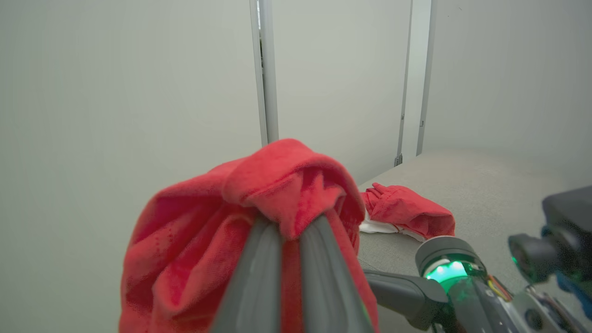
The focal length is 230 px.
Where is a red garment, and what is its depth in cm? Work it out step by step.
Pixel: (397, 207)
Edge pixels: (403, 227), (414, 192)
Apparent size = sqrt((414 - 403)^2 + (227 - 192)^2) = 37 px
True size: about 7.8 cm
Depth = focal length * true size / apparent size = 230 * 7.8 / 37 = 48.5 cm
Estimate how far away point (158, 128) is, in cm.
54.0
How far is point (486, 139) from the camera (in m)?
1.051
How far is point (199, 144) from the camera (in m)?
0.615
